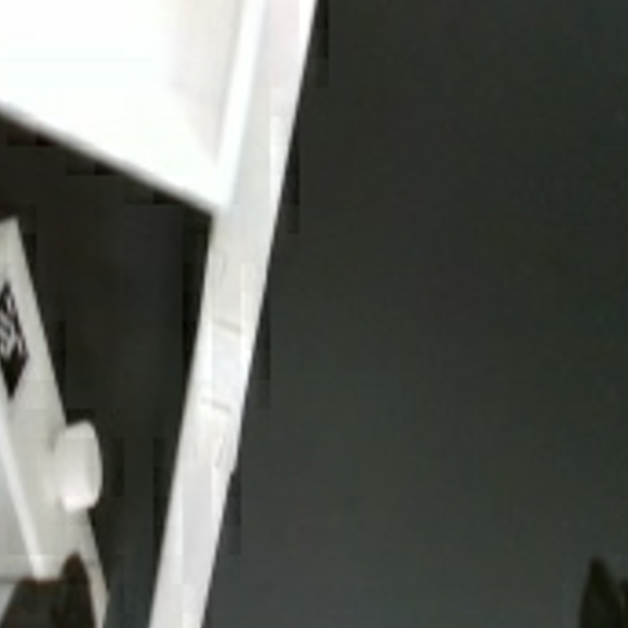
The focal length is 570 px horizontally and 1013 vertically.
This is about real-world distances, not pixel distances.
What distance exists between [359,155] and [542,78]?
75 mm

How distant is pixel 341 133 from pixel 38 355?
0.132 m

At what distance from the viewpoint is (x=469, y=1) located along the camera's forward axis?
0.732 ft

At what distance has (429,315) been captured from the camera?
0.836ft

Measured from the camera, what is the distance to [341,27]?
22.0 cm

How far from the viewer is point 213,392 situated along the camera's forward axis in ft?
0.717

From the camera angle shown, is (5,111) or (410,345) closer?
(5,111)

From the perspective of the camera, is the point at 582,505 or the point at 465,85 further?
the point at 582,505

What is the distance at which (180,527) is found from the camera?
0.232 m

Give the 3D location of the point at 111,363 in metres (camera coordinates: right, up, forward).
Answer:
(-0.086, -0.012, 0.245)

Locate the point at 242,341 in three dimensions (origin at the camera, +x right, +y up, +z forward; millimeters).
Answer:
(-27, -6, 215)

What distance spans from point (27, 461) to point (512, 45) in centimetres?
20.6

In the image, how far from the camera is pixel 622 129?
24.3 cm

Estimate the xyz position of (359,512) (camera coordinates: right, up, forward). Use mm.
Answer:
(22, -54, 277)

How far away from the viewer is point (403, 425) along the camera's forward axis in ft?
0.878

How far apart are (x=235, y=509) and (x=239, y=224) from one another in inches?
3.79

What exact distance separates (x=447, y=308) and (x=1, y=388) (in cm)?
17.7

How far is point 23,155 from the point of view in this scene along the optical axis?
0.722ft

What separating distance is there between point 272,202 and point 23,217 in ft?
0.334

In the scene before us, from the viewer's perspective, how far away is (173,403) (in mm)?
252

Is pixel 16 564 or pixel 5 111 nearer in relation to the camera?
pixel 5 111
